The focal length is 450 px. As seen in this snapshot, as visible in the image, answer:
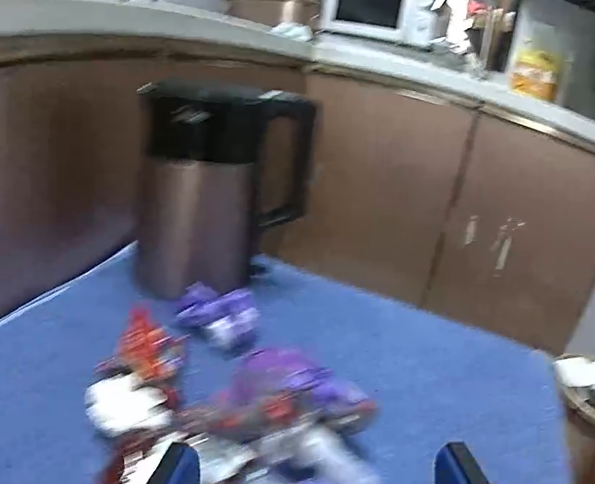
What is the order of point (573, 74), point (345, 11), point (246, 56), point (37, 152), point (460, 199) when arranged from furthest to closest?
point (345, 11), point (573, 74), point (460, 199), point (246, 56), point (37, 152)

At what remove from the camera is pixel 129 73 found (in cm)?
53.8

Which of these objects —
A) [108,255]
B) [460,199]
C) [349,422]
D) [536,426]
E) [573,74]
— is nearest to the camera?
[349,422]

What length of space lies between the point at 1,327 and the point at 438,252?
41.32 inches

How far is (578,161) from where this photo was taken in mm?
959

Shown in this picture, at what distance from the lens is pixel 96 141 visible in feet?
1.702

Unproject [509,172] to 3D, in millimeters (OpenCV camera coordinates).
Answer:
(535, -199, 1041)

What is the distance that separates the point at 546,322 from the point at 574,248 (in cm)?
23.2

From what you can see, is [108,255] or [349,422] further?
[108,255]

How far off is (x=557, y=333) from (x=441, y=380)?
0.908m

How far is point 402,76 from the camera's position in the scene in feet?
3.494

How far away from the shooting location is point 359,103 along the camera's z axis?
3.701 ft

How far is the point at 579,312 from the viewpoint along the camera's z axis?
1065 mm

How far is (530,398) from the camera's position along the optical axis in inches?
16.54

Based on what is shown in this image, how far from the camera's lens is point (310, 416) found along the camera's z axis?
0.275 metres

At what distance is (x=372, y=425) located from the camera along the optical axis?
1.176 feet

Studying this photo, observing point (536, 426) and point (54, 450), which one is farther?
point (536, 426)

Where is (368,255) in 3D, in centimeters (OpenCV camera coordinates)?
(20.1, 3.6, 124.9)

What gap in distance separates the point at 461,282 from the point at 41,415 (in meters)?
1.100

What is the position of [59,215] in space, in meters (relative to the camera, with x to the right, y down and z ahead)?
(-0.288, -0.044, 0.489)

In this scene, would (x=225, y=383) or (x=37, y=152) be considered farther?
(x=37, y=152)

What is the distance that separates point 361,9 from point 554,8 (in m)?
0.718

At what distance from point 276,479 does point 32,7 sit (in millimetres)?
484
